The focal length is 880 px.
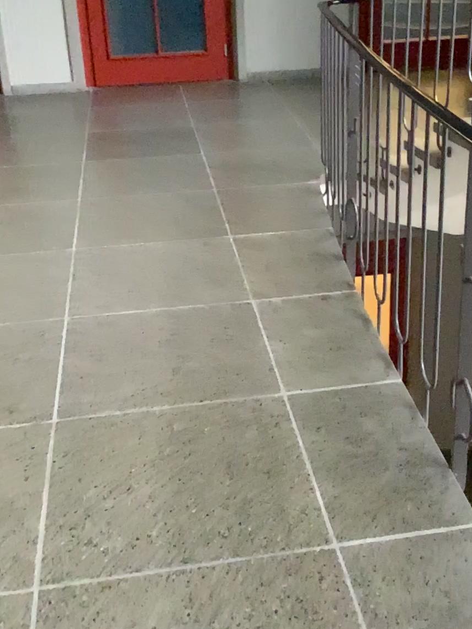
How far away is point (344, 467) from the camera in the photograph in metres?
2.39

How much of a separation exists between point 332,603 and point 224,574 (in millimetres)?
255

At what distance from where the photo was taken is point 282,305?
3.27 m

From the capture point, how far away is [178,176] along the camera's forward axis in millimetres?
4682

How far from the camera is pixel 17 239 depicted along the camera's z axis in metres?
3.95

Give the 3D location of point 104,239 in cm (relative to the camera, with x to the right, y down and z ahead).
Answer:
(-58, -33, 391)

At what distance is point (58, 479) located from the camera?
7.85 ft

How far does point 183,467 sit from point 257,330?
31.2 inches

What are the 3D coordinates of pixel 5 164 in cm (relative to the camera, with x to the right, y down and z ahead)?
(-131, -85, 499)

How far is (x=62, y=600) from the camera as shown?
6.58 feet

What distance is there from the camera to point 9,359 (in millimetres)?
2979

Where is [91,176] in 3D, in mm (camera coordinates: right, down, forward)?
(-775, -739, 4728)

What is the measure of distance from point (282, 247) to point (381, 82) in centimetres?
91

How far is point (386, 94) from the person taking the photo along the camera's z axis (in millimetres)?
3151

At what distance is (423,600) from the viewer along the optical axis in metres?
1.95

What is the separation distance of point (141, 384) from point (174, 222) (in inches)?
55.6
